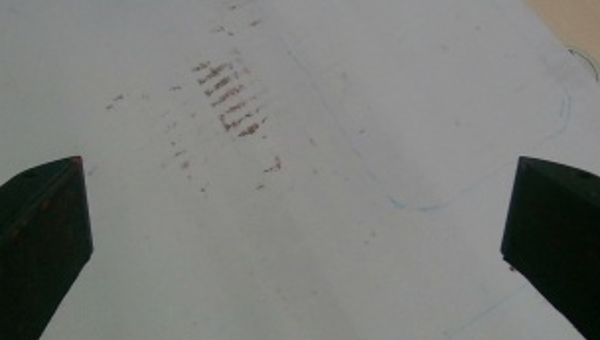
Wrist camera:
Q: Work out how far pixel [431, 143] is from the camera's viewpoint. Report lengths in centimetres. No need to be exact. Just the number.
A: 34
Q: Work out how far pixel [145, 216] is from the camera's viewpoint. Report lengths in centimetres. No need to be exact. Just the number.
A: 30
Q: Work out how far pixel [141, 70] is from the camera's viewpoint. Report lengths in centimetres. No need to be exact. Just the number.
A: 32
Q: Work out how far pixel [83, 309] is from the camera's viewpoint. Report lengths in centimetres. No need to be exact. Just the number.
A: 27
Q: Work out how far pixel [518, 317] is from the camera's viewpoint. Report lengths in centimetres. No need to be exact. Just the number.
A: 31
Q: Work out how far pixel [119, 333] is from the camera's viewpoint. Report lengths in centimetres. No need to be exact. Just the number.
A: 27
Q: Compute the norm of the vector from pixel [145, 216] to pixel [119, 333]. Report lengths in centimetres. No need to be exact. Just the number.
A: 8
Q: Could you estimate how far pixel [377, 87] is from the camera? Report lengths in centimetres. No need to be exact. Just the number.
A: 34
